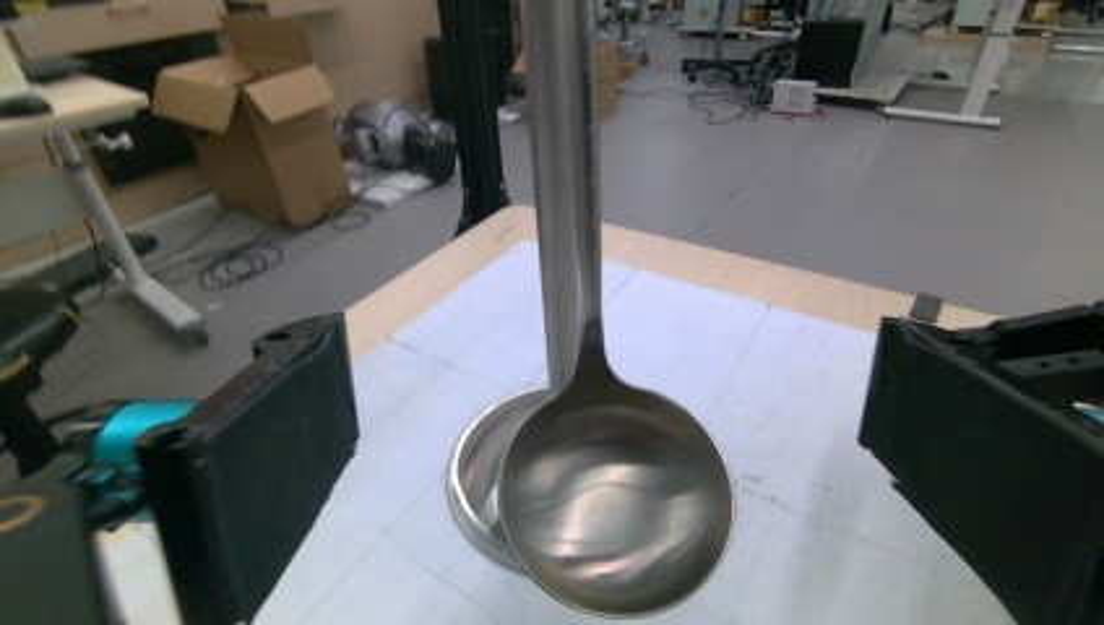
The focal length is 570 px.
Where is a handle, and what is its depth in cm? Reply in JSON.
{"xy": [558, 227], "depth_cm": 24.9}
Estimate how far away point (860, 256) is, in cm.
178.2
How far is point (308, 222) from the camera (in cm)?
213.5
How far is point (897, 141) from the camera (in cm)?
261.0
